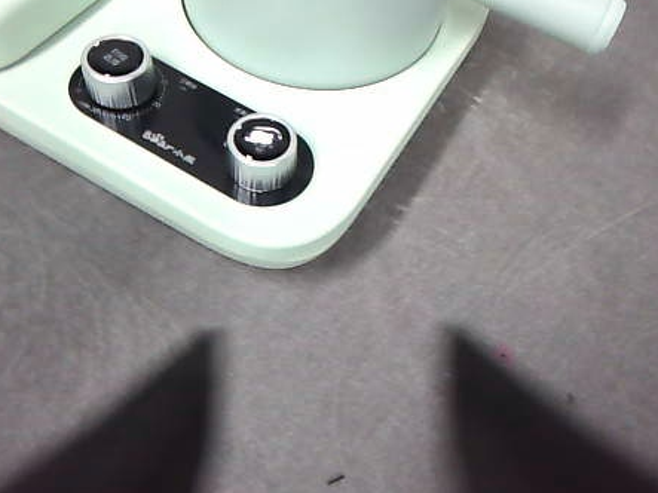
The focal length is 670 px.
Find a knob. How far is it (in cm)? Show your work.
Location: (262, 141)
Opposite edges: (261, 115), (261, 190)
Size in pixels = 190 - 115 = 75 px
Actual size ≈ 3.6 cm
Depth = focal length * actual size / size in pixels = 670 * 3.6 / 75 = 32.2 cm
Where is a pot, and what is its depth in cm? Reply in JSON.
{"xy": [311, 11], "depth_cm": 31.5}
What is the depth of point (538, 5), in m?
0.330
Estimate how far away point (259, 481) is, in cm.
29.8
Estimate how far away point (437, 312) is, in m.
0.354
